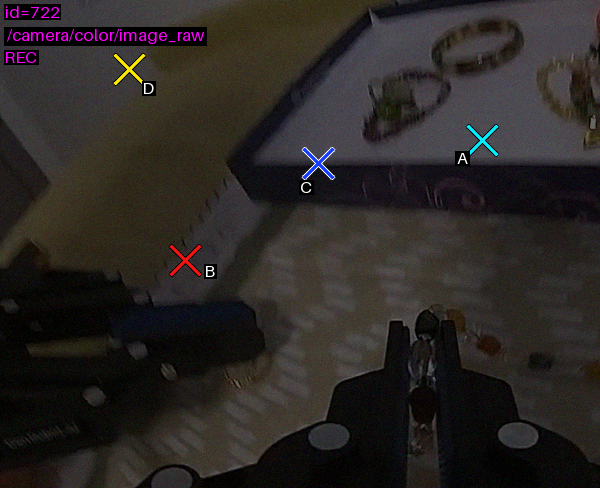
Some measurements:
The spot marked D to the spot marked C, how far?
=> Roughly 74.0 cm in a straight line.
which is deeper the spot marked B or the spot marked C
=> The spot marked B, I'd say.
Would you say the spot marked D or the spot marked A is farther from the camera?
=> That would be the spot marked D.
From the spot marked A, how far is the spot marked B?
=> About 18.3 cm, straight-line.
